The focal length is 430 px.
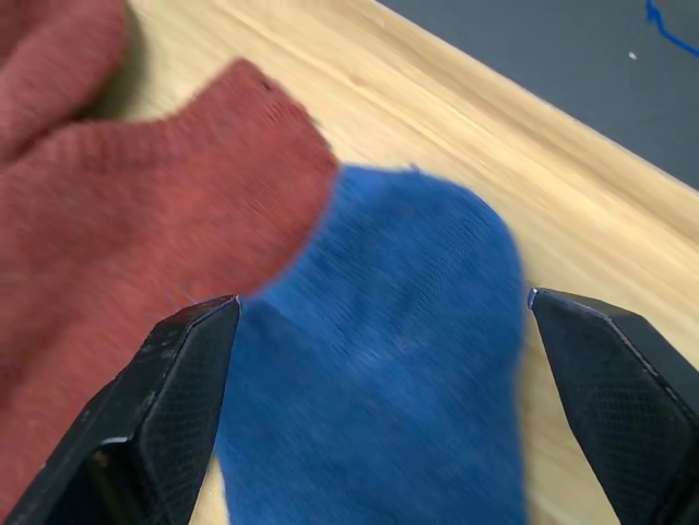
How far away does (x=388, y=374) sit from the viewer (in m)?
0.114

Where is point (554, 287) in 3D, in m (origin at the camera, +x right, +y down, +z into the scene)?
(0.059, 0.008, 0.123)

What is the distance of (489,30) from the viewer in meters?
0.133

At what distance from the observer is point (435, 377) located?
0.371 feet

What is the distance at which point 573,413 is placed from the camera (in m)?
0.085

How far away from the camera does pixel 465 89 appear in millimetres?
132

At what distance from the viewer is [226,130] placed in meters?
0.127

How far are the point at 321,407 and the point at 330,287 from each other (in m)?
0.032

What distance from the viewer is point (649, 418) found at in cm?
6.4

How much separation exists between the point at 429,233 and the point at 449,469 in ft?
0.205

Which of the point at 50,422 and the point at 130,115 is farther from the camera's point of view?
the point at 130,115

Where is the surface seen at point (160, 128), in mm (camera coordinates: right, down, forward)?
(-57, -39, 128)

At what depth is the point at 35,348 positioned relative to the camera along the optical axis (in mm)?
119

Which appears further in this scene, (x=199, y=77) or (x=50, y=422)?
(x=199, y=77)

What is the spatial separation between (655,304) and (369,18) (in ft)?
0.403

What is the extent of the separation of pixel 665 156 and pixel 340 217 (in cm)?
9.8

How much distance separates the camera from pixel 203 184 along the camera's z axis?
0.411 ft

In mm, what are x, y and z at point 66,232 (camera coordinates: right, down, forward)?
(-83, -8, 124)

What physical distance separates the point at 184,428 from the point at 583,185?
12.3cm
